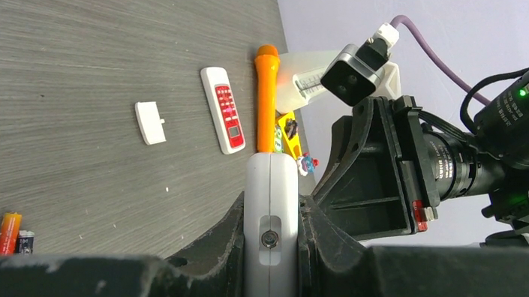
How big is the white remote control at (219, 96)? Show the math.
Physical size ≈ 13.3 cm
Edges: (211, 67), (235, 151)
Size in the image = √((235 - 211)² + (151 - 67)²) = 87 px
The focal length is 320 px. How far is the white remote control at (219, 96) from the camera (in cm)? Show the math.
Distance = focal length × physical size / size in the image = 320 × 13.3 / 87 = 48.9 cm
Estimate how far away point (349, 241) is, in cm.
8.8
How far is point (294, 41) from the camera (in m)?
0.869
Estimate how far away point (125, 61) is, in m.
0.361
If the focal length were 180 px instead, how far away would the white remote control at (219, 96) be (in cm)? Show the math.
Distance = focal length × physical size / size in the image = 180 × 13.3 / 87 = 27.5 cm
